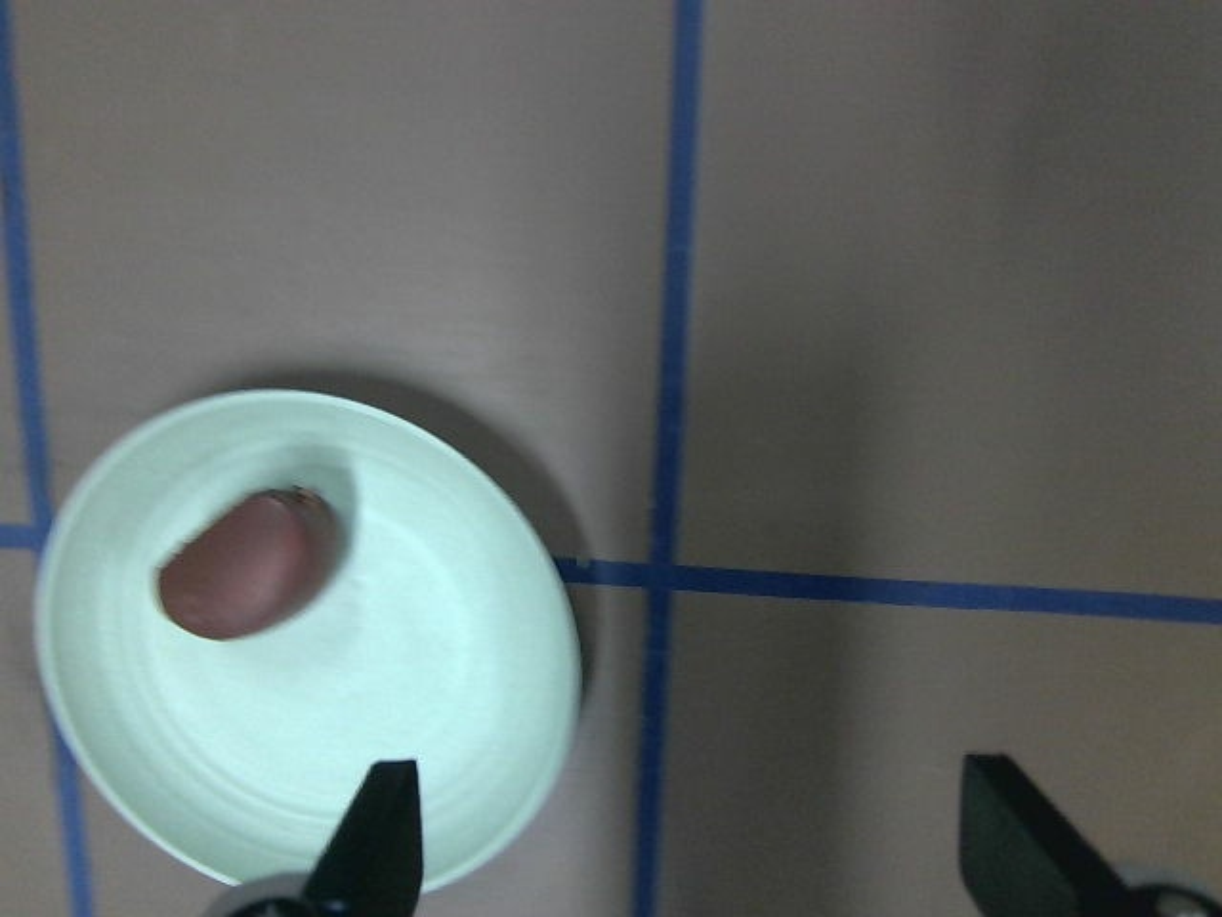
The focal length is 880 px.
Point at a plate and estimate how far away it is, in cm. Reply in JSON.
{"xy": [434, 654], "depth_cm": 34.7}
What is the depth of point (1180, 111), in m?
0.30
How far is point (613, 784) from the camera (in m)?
0.36
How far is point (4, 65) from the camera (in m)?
0.31
